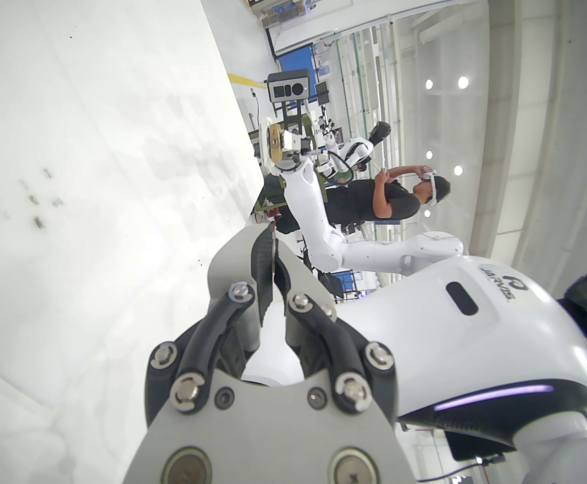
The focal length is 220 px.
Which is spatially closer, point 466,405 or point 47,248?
point 47,248

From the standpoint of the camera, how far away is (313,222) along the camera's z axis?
22.05 inches

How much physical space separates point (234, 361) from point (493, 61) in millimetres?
5801

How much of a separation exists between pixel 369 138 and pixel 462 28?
3567mm

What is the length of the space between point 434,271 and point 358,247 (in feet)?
0.758

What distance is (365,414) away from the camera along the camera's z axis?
0.054 meters

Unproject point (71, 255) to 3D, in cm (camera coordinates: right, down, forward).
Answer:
(-18.5, 1.0, 18.7)

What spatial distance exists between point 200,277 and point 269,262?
278mm

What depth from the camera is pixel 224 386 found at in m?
0.062

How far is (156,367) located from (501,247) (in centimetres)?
668.8

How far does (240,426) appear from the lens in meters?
0.052

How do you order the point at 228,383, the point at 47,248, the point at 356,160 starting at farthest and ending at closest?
the point at 356,160 > the point at 47,248 > the point at 228,383

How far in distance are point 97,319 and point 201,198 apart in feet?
0.866

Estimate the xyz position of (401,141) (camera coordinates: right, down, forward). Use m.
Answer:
(2.964, -2.472, 5.135)

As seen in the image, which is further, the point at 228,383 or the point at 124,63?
the point at 124,63

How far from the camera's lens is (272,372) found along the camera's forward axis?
0.378m

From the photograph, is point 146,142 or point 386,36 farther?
point 386,36

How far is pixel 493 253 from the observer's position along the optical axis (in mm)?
4647

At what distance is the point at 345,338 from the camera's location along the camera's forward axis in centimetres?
7.6

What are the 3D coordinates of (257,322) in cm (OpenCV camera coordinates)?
(-0.9, 3.3, 9.2)

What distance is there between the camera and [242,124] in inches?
27.22

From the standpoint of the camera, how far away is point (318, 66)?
194.21 inches

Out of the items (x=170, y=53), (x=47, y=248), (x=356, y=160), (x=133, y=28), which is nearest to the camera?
(x=47, y=248)
